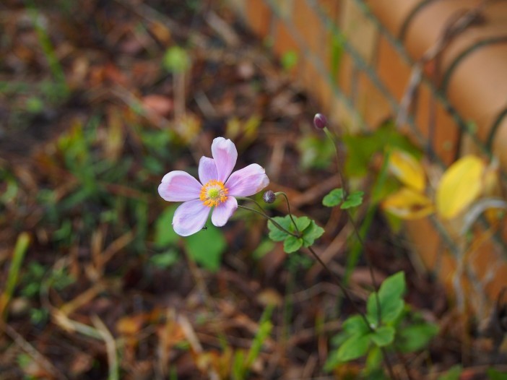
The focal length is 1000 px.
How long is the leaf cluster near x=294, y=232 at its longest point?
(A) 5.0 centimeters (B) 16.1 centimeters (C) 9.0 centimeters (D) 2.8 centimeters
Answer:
(D)
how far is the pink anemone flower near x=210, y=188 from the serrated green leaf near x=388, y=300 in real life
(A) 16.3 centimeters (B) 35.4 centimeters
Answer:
(A)
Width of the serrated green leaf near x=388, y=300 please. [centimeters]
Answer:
2.0 centimeters
